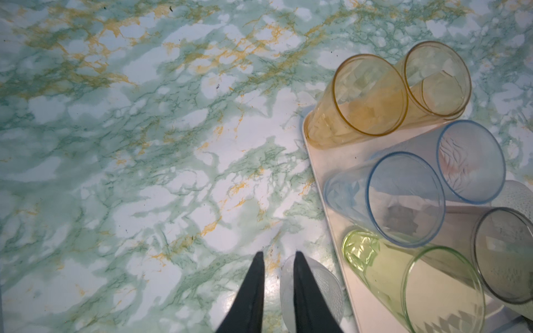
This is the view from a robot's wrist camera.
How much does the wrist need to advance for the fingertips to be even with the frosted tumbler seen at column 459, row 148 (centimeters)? 14.8
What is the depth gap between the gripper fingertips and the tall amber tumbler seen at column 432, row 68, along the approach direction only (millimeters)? 190
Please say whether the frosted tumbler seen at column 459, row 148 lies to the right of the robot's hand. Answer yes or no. yes
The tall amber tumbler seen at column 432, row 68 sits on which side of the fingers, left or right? right
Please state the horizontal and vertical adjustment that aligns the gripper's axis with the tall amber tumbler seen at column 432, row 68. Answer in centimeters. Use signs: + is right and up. 19.5, 7.2
